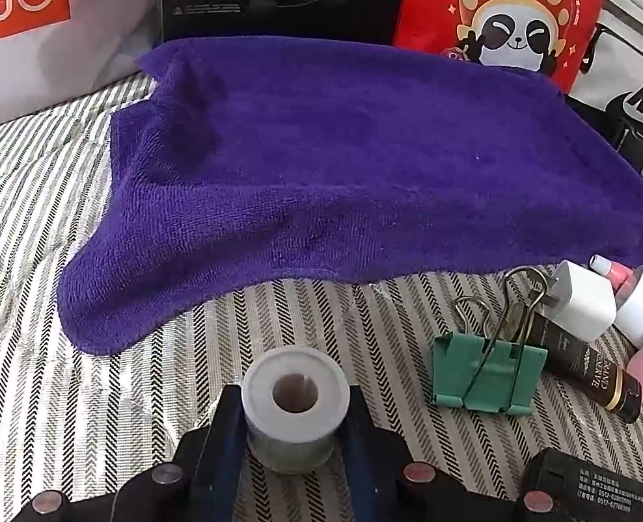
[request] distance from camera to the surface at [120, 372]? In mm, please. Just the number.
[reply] 122
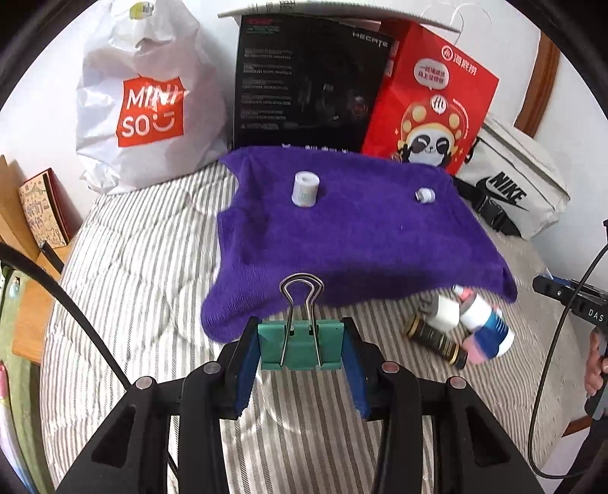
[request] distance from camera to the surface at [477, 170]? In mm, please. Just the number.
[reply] 355
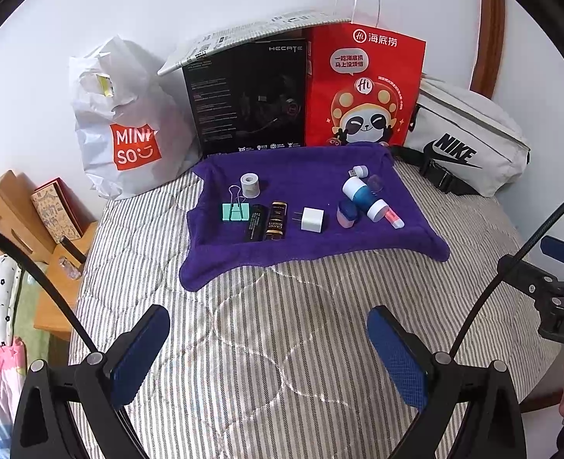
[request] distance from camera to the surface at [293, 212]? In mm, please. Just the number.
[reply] 370
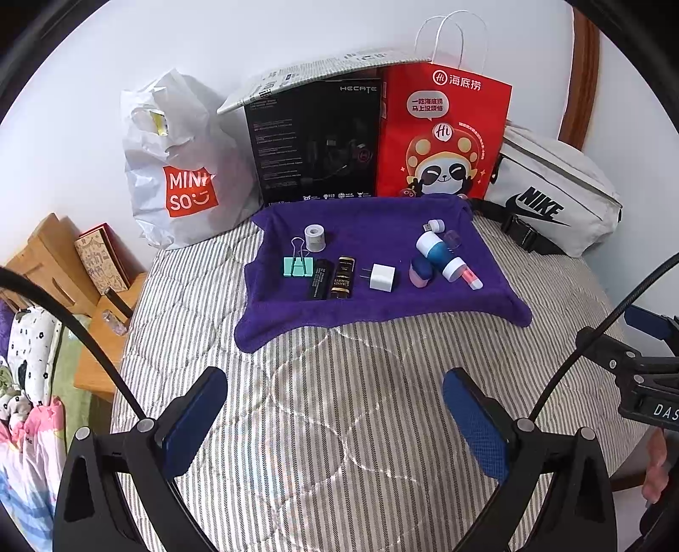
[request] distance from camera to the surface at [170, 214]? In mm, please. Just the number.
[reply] 346
